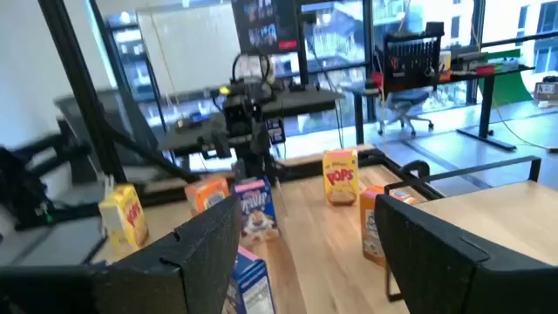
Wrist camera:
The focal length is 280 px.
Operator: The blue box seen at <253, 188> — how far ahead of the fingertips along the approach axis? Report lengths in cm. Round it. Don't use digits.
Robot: Thirty-seven centimetres
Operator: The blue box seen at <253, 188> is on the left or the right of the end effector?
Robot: Left
